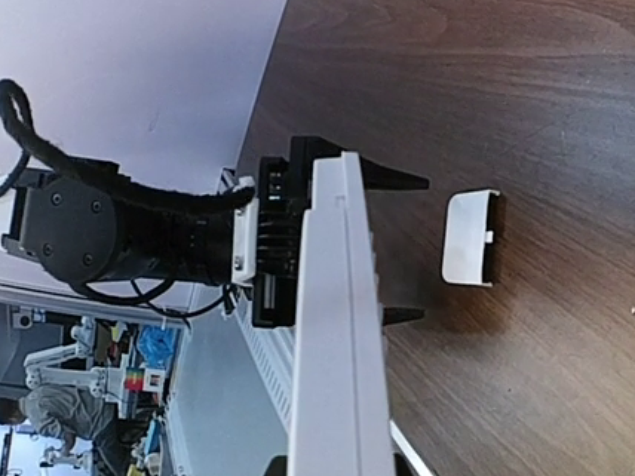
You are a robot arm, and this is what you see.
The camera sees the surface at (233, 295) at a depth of 68.2 centimeters.
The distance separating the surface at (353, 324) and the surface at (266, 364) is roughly 48.4 centimeters.
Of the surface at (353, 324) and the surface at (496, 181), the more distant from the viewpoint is the surface at (496, 181).
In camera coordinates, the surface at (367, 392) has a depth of 7.3 centimeters.
